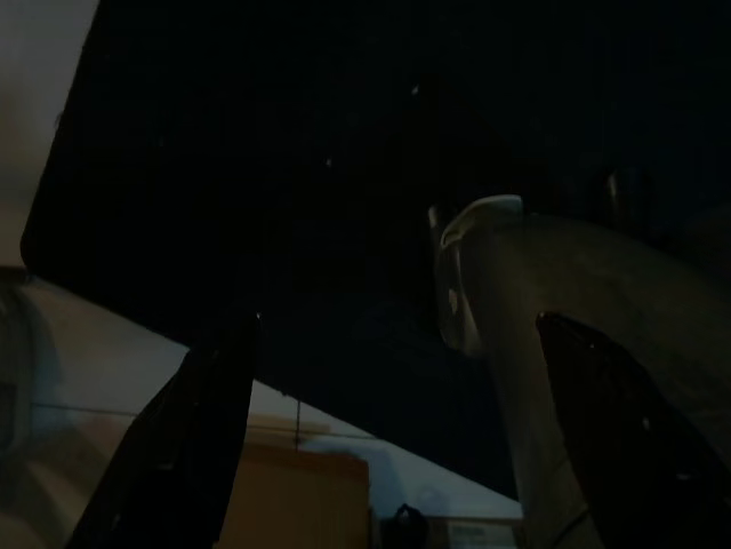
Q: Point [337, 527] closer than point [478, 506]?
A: Yes
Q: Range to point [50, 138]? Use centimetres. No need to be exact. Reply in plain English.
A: 59 cm from the camera.
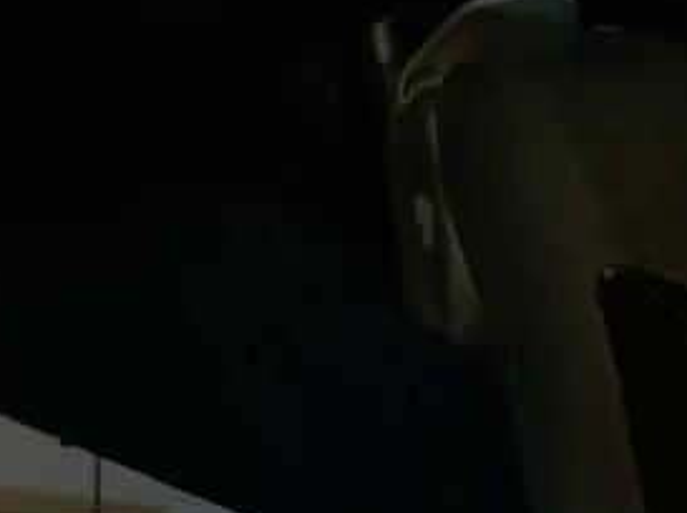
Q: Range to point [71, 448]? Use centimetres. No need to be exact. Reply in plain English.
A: 64 cm from the camera.
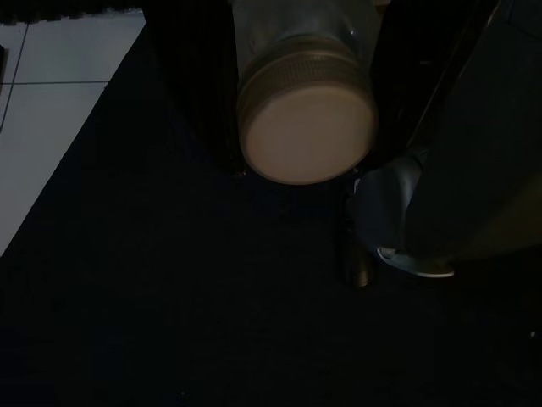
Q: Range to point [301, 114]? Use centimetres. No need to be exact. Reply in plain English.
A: 7 cm from the camera.
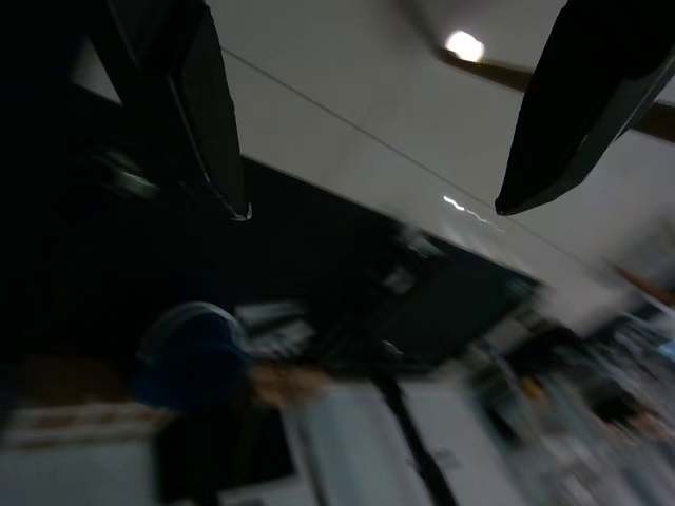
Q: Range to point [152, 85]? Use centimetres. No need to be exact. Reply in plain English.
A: 7 cm from the camera.
